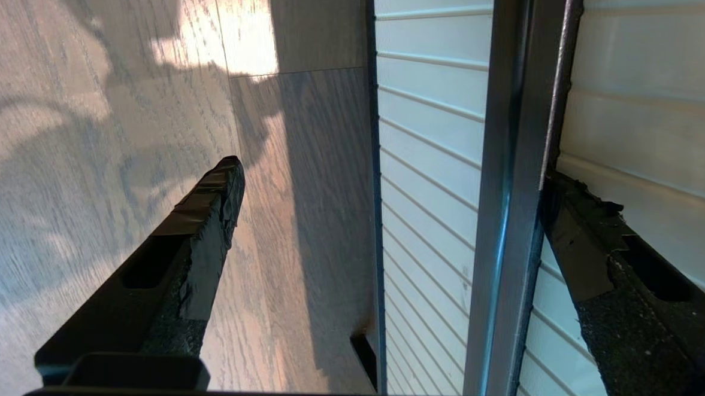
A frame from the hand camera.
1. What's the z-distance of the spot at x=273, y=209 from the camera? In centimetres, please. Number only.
38.4
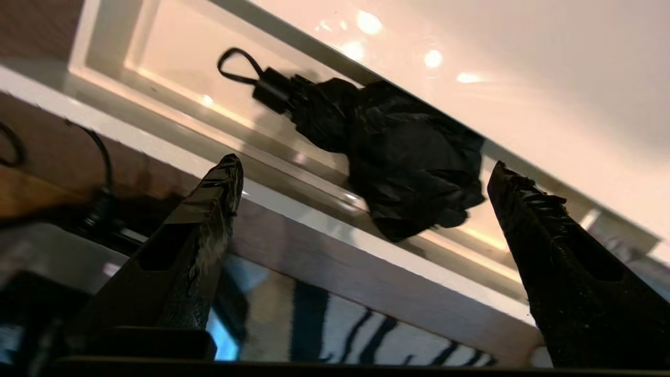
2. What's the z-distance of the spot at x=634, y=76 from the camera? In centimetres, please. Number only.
28.2
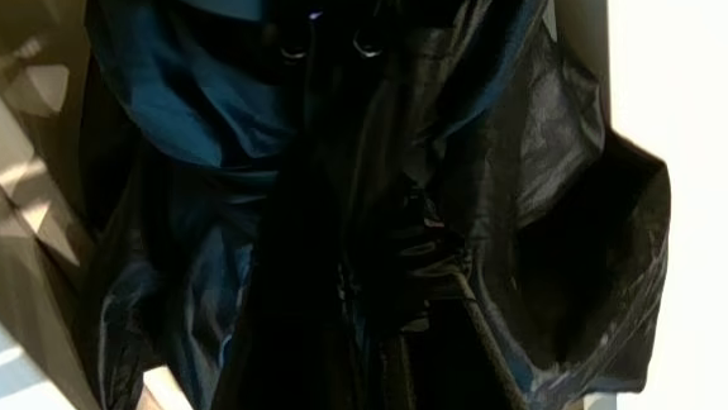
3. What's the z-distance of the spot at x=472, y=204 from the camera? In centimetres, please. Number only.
12.6
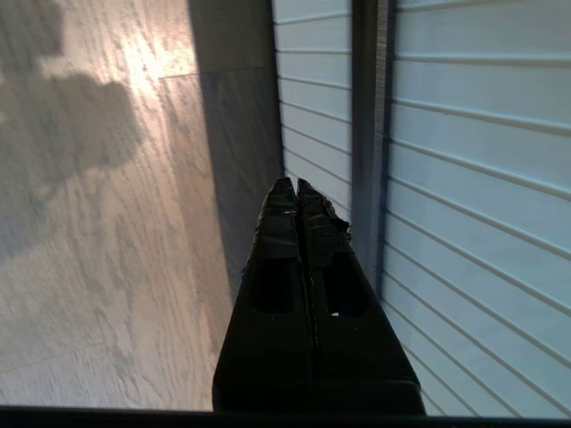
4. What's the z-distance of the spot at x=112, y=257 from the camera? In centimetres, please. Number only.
44.2
